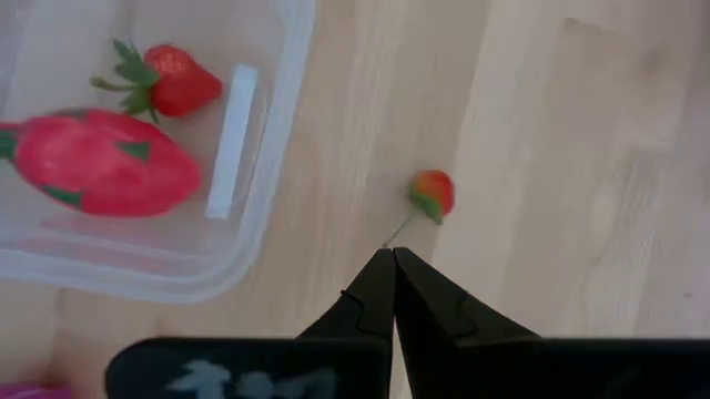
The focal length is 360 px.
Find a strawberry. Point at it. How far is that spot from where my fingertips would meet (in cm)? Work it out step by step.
Where the fingertips would meet: at (391, 262), depth ≈ 10.9 cm
Strawberry: at (173, 87), depth ≈ 16.4 cm
Forward = object depth − fingertip depth = 16.4 − 10.9 = 5.5 cm
Right of the fingertips ≈ -9.4 cm
Down from the fingertips ≈ -7.1 cm
Straight-line distance = √(forward² + right² + down²) = √(5.5² + (-9.4)² + (-7.1)²) = 13.0 cm
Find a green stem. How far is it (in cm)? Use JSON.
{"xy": [415, 211], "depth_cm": 20.7}
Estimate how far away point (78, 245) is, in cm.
18.4
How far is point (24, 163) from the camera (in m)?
0.136
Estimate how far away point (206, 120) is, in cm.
19.2
